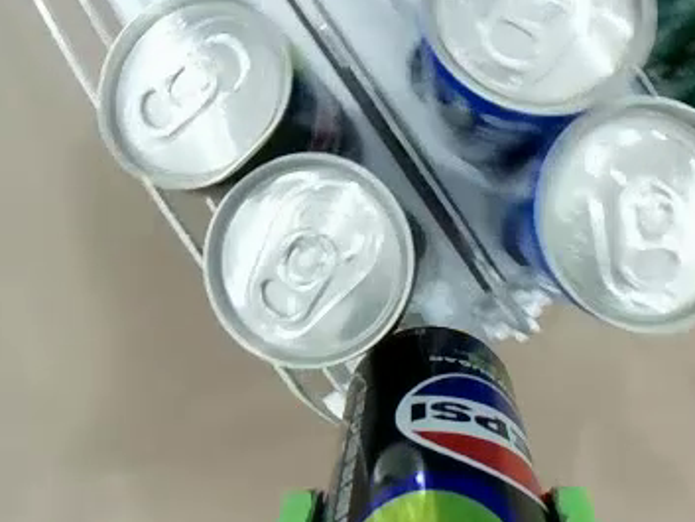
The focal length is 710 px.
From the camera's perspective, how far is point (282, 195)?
0.168 metres

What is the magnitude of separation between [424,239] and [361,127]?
0.053 meters

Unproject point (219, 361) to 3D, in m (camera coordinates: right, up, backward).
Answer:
(-0.057, -0.044, -0.309)

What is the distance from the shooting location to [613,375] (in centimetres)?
28.9

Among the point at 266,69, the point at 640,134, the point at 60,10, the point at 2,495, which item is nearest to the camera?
the point at 640,134

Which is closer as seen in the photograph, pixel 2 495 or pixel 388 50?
pixel 388 50

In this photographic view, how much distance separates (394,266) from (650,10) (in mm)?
84

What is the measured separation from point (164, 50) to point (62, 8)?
17.8 cm

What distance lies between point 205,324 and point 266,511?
0.296ft

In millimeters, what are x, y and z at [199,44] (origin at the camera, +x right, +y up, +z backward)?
(-37, 54, -169)

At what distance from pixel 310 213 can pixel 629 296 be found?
2.99 inches

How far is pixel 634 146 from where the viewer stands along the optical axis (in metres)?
0.144

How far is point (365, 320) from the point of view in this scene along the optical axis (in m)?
0.166

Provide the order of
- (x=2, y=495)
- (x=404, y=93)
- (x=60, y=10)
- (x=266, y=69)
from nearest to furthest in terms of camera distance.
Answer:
(x=266, y=69), (x=404, y=93), (x=60, y=10), (x=2, y=495)

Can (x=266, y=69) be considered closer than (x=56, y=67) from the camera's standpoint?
Yes

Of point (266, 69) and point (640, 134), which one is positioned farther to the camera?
point (266, 69)

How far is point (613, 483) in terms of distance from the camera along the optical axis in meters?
0.291

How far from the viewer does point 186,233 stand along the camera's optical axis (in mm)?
307

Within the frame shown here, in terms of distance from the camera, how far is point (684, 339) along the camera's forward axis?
284 mm

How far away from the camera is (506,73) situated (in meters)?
0.147

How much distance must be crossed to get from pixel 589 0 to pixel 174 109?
0.102 m

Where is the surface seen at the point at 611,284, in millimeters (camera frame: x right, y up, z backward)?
(58, -5, -148)

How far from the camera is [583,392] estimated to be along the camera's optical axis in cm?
29.1
